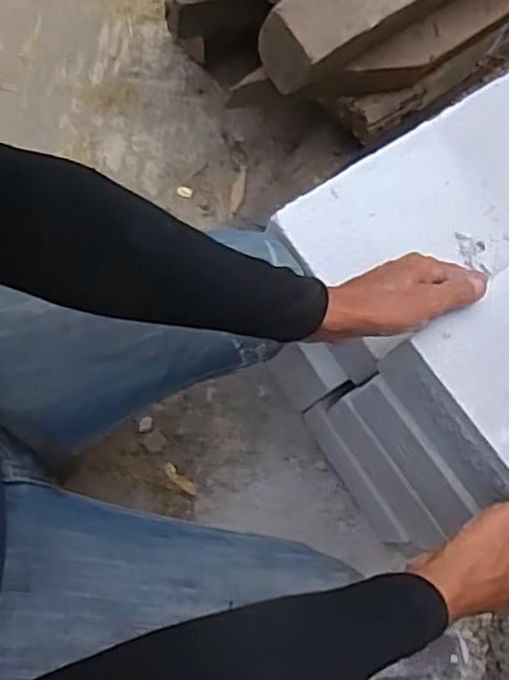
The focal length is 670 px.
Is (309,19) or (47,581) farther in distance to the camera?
(309,19)

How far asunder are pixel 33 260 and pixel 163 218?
92 millimetres

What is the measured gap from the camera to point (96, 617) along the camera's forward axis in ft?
1.762

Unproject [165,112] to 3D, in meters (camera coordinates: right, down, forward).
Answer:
(-0.141, -0.358, 1.037)

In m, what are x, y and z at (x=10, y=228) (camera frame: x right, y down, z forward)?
(-0.151, -0.069, 0.406)

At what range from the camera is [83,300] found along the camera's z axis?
0.448 metres

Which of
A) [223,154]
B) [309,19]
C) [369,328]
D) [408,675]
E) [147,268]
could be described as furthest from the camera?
[223,154]

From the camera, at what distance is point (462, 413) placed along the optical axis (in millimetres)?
560

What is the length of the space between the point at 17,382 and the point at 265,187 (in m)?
0.526

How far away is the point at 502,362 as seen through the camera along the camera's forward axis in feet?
1.858

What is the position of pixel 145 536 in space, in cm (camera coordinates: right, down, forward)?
(-9.5, 17.0, 58.9)

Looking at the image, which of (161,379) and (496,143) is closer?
(161,379)

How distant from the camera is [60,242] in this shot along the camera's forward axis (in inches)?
16.67

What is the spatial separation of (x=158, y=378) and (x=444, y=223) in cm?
33.6

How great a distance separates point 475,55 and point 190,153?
433mm

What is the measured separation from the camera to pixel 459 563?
1.574 feet

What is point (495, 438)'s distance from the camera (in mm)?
549

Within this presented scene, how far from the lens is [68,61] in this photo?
1039mm

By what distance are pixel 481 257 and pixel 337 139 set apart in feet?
1.175

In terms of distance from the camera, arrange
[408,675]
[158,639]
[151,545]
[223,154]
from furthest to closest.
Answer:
1. [223,154]
2. [408,675]
3. [151,545]
4. [158,639]

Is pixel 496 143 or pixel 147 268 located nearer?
pixel 147 268

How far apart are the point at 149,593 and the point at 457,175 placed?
0.511 metres

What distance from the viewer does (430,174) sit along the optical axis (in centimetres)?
71.5
